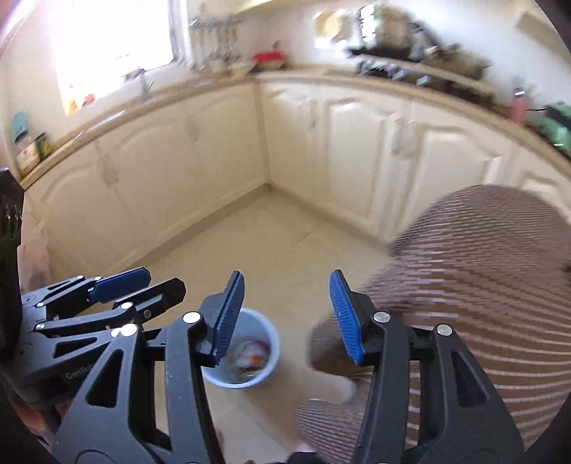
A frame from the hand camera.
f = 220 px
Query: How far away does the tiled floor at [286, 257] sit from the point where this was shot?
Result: 1.064 m
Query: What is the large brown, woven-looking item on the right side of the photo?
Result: It appears to be a cloth draped over a table.
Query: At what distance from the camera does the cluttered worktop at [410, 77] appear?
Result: 0.596 m
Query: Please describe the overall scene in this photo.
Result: The photo shows a kitchen with pale cabinets running along the walls beneath a worktop holding various items. A round container stands on the light-coloured floor, and a table covered with a brown woven-looking cloth is on the right. Black gripper parts with blue accents are visible in the foreground.
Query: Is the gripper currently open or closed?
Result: It is open.
